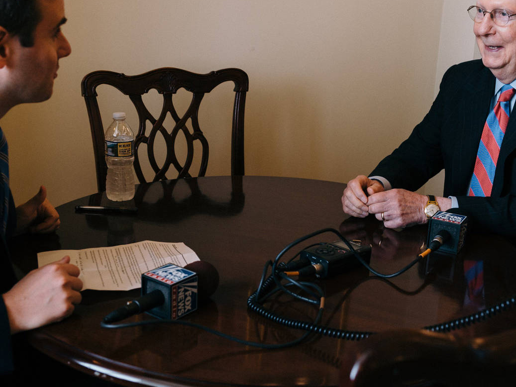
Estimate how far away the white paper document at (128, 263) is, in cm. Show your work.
Edges: (40, 267), (193, 251)
Physical span across the line of sight ~ 31.7 cm
Span in pixels = sqrt((193 - 40)**2 + (267 - 251)**2) = 154 px
Focal length ~ 590 px
Depth = focal length * physical span / span in pixels = 590 * 31.7 / 154 = 121.4 cm
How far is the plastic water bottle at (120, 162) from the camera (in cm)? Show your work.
Edges: (118, 112), (120, 201)
Physical span across the line of sight ~ 24.6 cm
Span in pixels = sqrt((120 - 118)**2 + (201 - 112)**2) = 89 px
Depth = focal length * physical span / span in pixels = 590 * 24.6 / 89 = 163.1 cm
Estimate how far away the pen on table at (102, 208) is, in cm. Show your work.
Edges: (76, 212), (136, 206)
Physical span across the line of sight ~ 15.4 cm
Span in pixels = sqrt((136 - 76)**2 + (212 - 206)**2) = 60 px
Depth = focal length * physical span / span in pixels = 590 * 15.4 / 60 = 151.4 cm
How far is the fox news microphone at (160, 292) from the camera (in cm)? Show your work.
Edges: (103, 323), (217, 272)
Physical span across the line of sight ~ 21.4 cm
Span in pixels = sqrt((217 - 103)**2 + (323 - 272)**2) = 125 px
Depth = focal length * physical span / span in pixels = 590 * 21.4 / 125 = 101.0 cm
